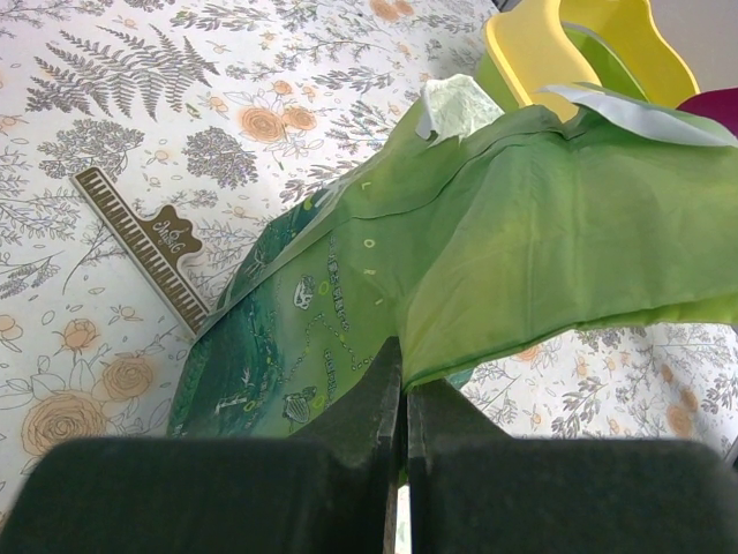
measured depth of the spot at x=291, y=161: 17.9 inches
farther from camera (the spot at x=140, y=32 vs the spot at x=340, y=356): the spot at x=140, y=32
real distance the spot at x=291, y=161 to the spot at x=140, y=32: 6.7 inches
point-to-point distance the spot at x=533, y=533–the spot at x=102, y=184: 15.5 inches
nearest pick (the spot at x=198, y=142, the spot at x=43, y=230): the spot at x=43, y=230
depth reading for the spot at x=102, y=184: 14.2 inches
the spot at x=533, y=533 z-depth: 1.1 inches
